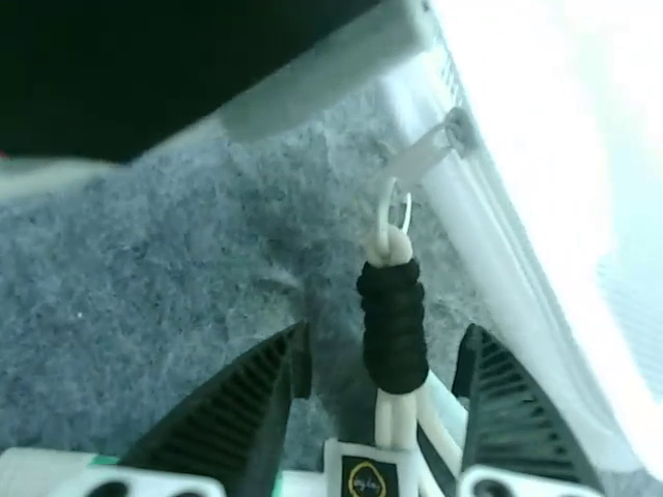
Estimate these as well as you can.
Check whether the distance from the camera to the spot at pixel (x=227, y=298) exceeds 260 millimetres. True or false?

False.

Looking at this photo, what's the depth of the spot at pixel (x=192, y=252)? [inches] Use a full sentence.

Along the camera's viewing axis, the spot at pixel (x=192, y=252) is 5.5 inches out.

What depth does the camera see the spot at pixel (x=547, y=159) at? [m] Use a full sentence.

Relative to the camera, the spot at pixel (x=547, y=159) sits at a depth of 0.165 metres.

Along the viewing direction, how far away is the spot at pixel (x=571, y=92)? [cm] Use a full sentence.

The distance between the lens and the spot at pixel (x=571, y=92) is 17.4 centimetres.

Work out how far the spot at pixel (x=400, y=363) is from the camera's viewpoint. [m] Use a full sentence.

The camera sees the spot at pixel (x=400, y=363) at a depth of 0.119 metres.

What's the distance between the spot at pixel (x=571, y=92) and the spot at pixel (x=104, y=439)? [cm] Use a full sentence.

Measured in 3D, the distance from the spot at pixel (x=571, y=92) to the spot at pixel (x=104, y=439) is 19.1 centimetres.

